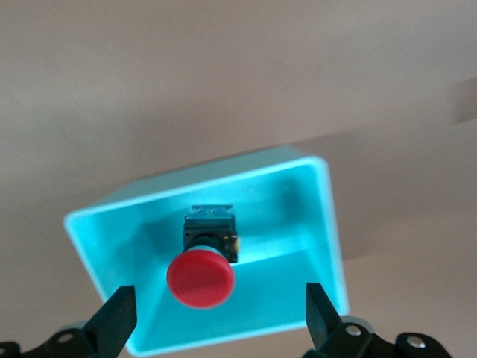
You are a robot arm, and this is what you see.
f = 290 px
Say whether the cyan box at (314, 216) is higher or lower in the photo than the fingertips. Higher
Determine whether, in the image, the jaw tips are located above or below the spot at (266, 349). Above
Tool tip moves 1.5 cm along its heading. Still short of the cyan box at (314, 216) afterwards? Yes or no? Yes
